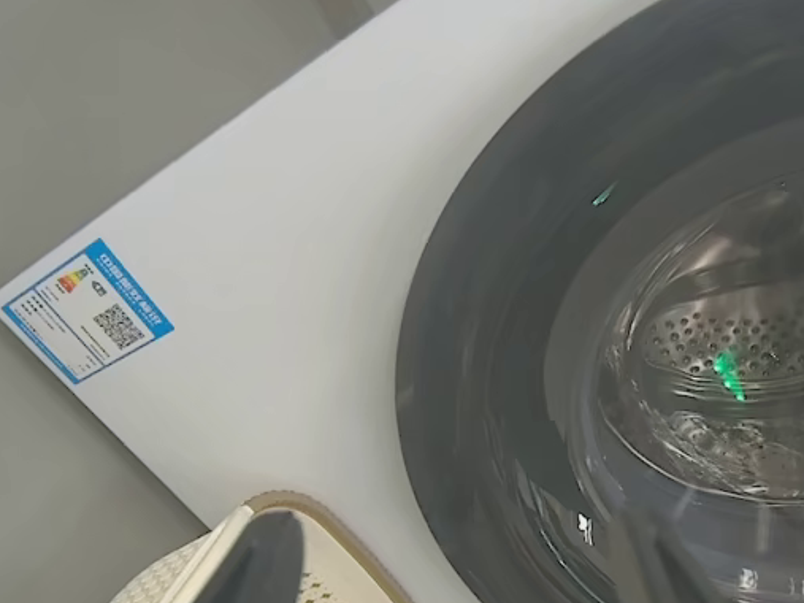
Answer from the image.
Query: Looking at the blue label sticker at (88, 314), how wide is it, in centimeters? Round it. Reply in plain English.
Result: roughly 6 cm
